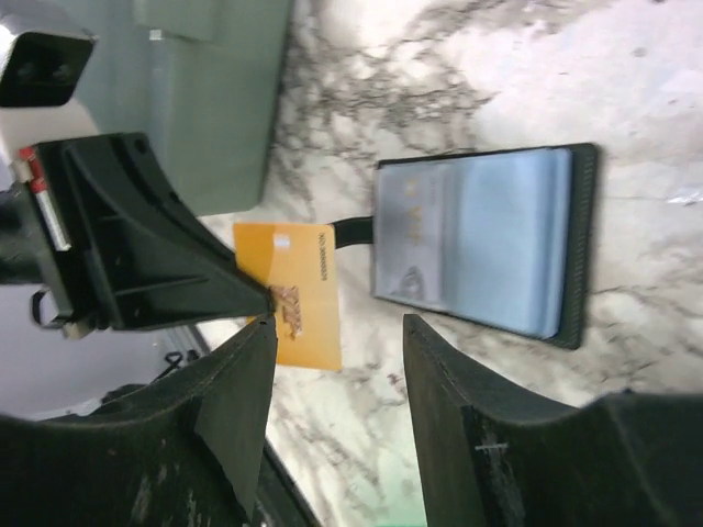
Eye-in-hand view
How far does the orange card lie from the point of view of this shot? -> 226 mm
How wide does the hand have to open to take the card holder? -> 99 mm
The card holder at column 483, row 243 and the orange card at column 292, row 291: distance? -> 112 mm
